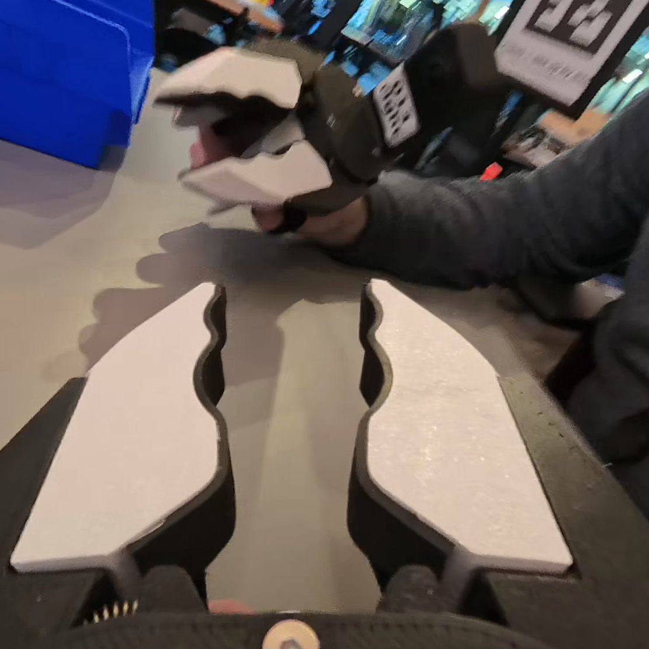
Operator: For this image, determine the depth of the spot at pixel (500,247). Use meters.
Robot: About 0.468 meters.
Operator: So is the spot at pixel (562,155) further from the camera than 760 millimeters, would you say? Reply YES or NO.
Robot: NO.
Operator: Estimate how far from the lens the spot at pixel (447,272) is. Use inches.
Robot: About 18.2 inches.
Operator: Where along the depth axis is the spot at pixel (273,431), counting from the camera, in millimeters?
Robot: About 227 millimeters.
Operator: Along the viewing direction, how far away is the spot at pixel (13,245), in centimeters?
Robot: About 24.3 centimeters.
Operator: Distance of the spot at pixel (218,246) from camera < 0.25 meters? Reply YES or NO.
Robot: NO.
